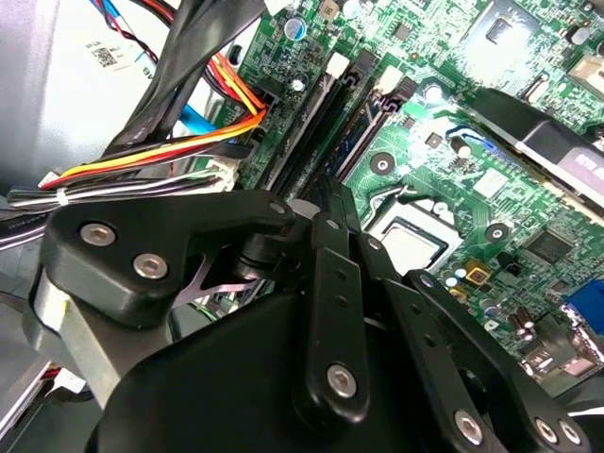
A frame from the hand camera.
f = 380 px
Input: Work out how far the spot at pixel 600,117 is from the camera's viewpoint.
1. 277 mm
2. 165 mm
3. 778 mm
4. 464 mm
Output: 2
Input: What's the z-distance of the spot at pixel 52,351 from the camera?
1. 83 mm
2. 161 mm
Output: 1
Input: Find which of the spot at pixel 139,189 and the spot at pixel 54,384 lies farther from the camera.
1. the spot at pixel 54,384
2. the spot at pixel 139,189
Output: 1
Input: In three-dimensional space, how far apart are the spot at pixel 600,117 and the spot at pixel 52,351?
1. 443 mm
2. 220 mm
Output: 2
Input: Which of these is closer to the viewer: the spot at pixel 67,126 or the spot at pixel 400,329?
1. the spot at pixel 67,126
2. the spot at pixel 400,329
Output: 2
Input: Can you tell how far the spot at pixel 270,75 is from the camera?
1. 164 mm
2. 246 mm
3. 73 mm
4. 109 mm
Output: 1
